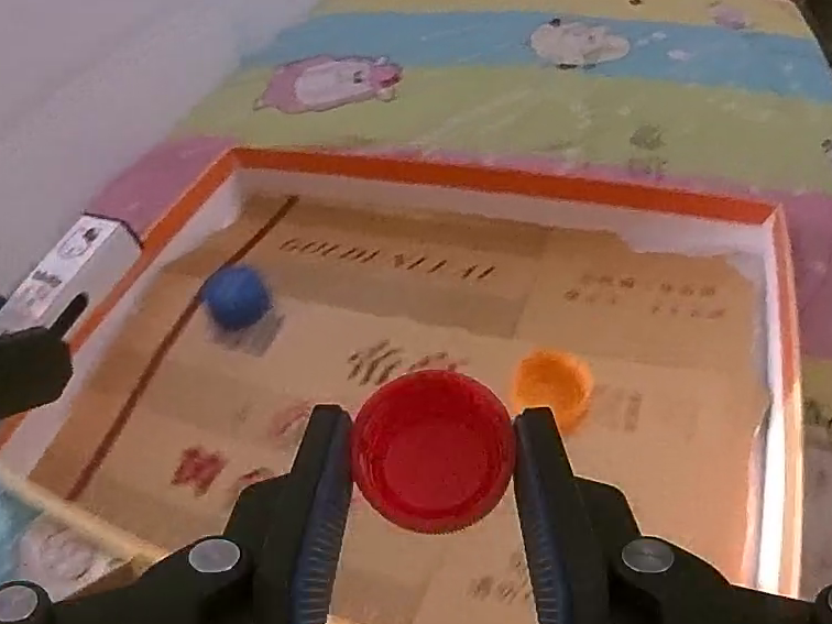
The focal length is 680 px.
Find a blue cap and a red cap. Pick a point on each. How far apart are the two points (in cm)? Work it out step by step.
Blue cap: pixel (232, 293), depth ~ 29.3 cm
Red cap: pixel (435, 447), depth ~ 11.9 cm
Difference in the image plane ~ 9.2 cm
Depth difference = 29.3 - 11.9 = 17.4 cm
Distance = sqrt(difference in the image plane**2 + depth difference**2) = sqrt(9.2**2 + 17.4**2) = 19.7 cm
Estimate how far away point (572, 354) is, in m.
0.254
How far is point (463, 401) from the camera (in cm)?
12.1
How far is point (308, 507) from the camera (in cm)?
8.9
